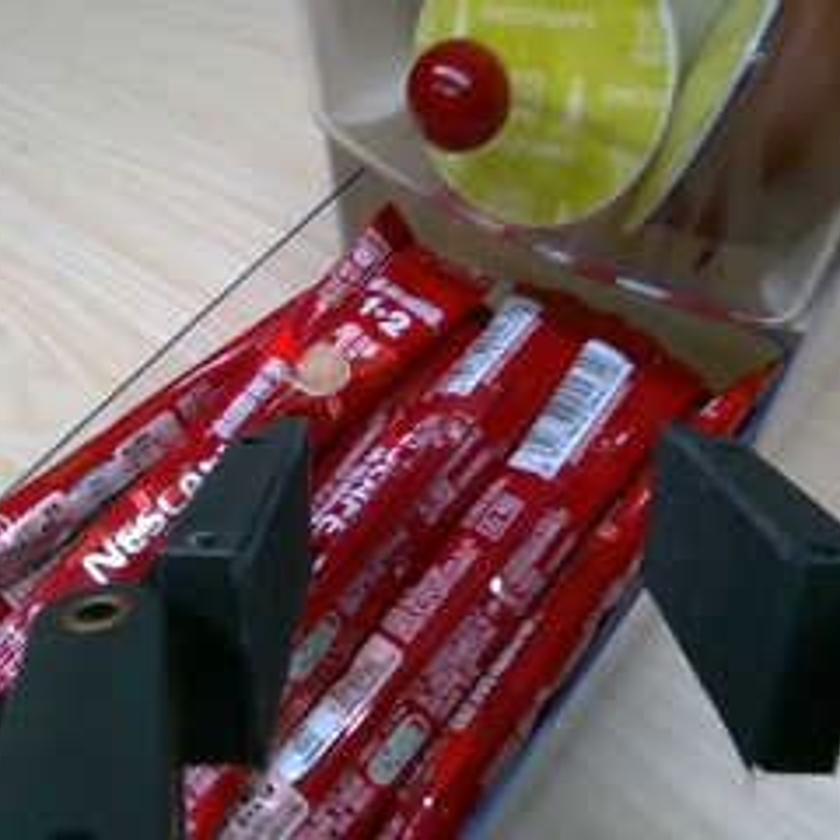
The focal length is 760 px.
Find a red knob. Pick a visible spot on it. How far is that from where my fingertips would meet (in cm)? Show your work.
Where the fingertips would meet: at (465, 464), depth ≈ 11.2 cm
Red knob: at (460, 92), depth ≈ 12.1 cm
Ahead = object depth - fingertip depth = 12.1 - 11.2 = 0.9 cm
Right of the fingertips ≈ 0.0 cm
Down from the fingertips ≈ -5.9 cm
Distance = √(ahead² + right² + down²) = √(0.9² + 0.0² + (-5.9)²) = 6.0 cm
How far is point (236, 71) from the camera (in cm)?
41.7
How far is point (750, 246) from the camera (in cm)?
13.0
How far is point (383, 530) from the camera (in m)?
0.15
